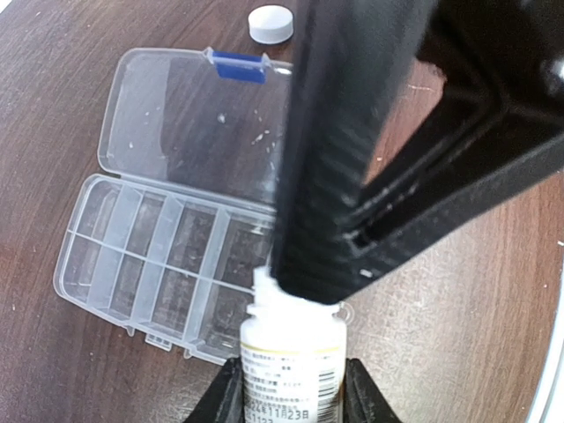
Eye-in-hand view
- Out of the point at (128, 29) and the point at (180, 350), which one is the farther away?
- The point at (128, 29) is the farther one.
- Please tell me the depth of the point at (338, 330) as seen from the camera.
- It's roughly 0.08 m from the lens.
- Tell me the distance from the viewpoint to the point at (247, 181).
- Roughly 0.14 m from the viewpoint.
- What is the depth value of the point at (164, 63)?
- The point at (164, 63) sits about 0.17 m away.
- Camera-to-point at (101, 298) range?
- 0.13 m.
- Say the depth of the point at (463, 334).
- Its depth is about 0.12 m.
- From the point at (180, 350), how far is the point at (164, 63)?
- Straight line: 0.17 m.
